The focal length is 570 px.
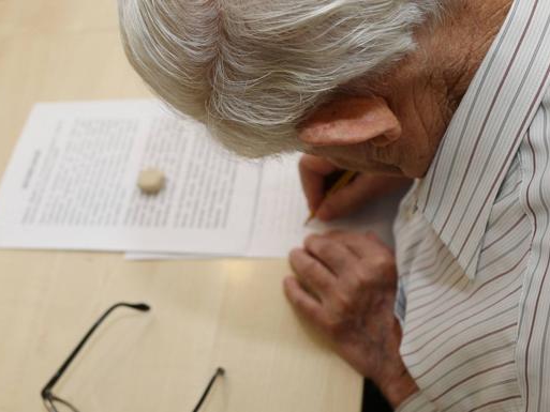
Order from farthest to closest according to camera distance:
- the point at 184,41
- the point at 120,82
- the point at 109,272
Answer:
1. the point at 120,82
2. the point at 109,272
3. the point at 184,41

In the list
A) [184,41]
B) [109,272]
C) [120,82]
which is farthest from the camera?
[120,82]

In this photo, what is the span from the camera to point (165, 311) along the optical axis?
2.55ft

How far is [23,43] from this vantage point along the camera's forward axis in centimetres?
112

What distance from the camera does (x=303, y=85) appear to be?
52 centimetres

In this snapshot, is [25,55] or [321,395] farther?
[25,55]

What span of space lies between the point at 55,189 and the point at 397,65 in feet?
2.02

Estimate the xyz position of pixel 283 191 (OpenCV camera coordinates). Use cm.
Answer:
(1, -2, 88)

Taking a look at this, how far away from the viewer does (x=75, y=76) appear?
105cm

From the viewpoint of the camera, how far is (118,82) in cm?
102

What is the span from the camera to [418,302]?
28.6 inches

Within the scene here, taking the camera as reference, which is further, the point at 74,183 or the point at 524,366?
the point at 74,183

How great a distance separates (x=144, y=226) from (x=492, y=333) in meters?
0.50

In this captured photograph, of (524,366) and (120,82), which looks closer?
(524,366)

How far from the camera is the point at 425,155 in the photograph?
2.13 ft

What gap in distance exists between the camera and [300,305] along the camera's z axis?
0.74m

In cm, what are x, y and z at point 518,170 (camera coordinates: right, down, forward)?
(25, -4, 58)

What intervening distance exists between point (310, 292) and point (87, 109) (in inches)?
20.7

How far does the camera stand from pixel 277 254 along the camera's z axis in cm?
81

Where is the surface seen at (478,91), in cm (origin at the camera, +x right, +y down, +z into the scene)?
(21, -12, 58)

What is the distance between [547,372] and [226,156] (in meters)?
0.53

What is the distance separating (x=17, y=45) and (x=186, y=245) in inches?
24.0

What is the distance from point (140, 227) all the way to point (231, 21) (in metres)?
0.43
